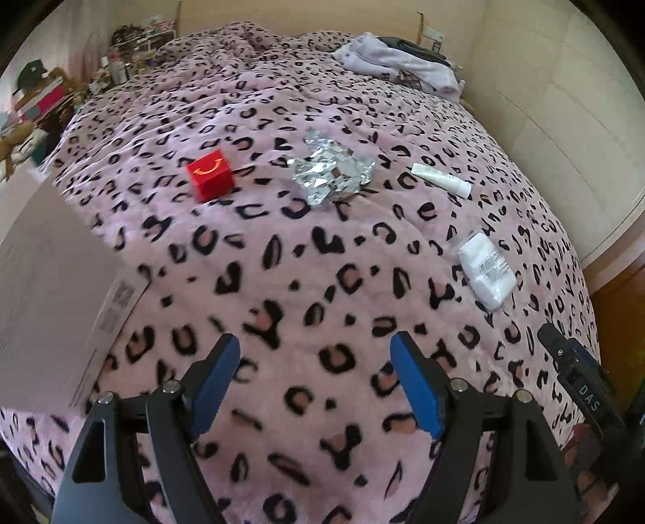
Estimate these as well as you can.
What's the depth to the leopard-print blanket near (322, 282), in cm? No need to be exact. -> 25 cm.
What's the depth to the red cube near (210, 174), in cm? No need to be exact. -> 26 cm.
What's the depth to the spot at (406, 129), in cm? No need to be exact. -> 45 cm.
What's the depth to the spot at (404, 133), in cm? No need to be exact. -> 44 cm.
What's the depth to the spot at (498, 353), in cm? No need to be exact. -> 23 cm.
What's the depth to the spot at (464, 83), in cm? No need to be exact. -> 111 cm.
